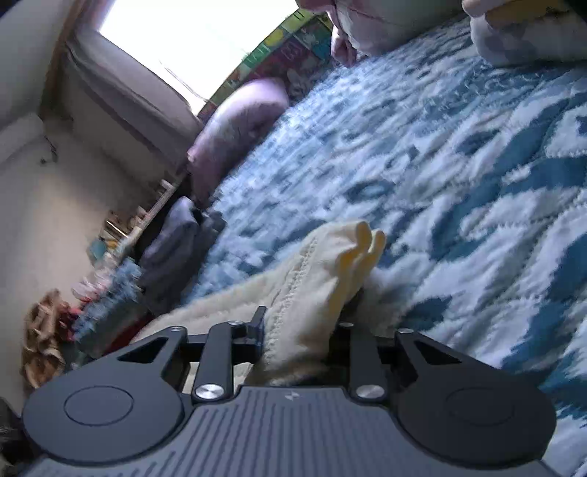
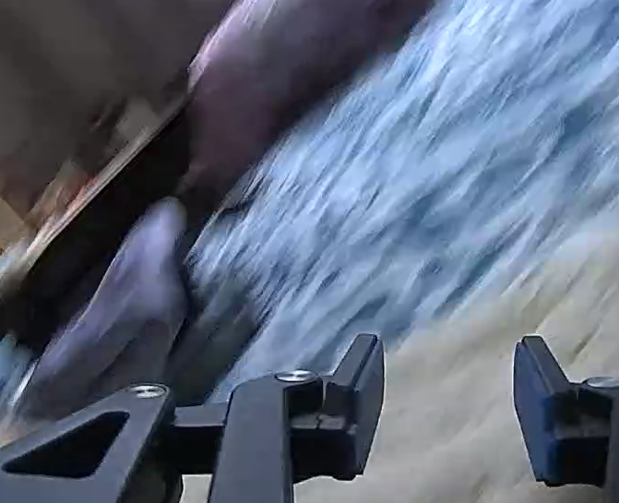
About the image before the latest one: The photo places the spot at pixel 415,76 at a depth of 31.2 centimetres.
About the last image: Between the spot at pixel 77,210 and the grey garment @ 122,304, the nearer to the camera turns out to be the grey garment @ 122,304.
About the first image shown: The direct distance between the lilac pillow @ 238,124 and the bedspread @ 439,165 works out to 110.2 centimetres.
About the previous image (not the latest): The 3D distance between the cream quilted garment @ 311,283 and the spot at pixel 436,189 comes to 11.2 centimetres.
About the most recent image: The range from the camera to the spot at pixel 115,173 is 169.5 centimetres.
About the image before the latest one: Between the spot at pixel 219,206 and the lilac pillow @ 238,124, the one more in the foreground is the spot at pixel 219,206.
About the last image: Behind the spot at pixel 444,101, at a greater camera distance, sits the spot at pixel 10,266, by 81.5 centimetres.
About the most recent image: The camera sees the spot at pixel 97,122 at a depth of 219.1 centimetres.
